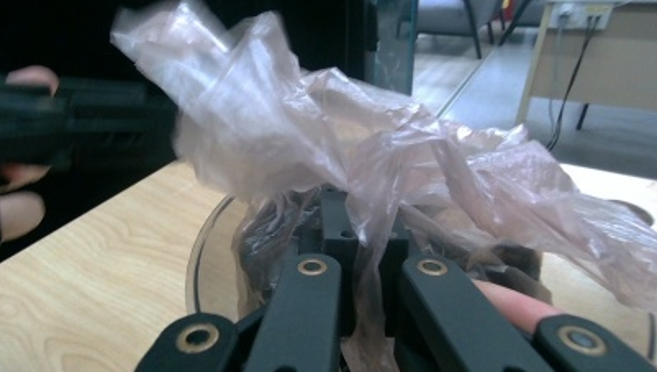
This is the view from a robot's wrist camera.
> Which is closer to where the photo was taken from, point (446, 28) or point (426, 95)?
point (426, 95)
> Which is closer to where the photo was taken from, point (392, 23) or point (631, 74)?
point (631, 74)
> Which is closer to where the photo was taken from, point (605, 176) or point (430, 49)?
point (605, 176)
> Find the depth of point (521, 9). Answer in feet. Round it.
around 10 feet
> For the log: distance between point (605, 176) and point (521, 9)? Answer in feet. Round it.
around 11 feet
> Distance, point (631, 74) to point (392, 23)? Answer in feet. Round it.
around 3 feet
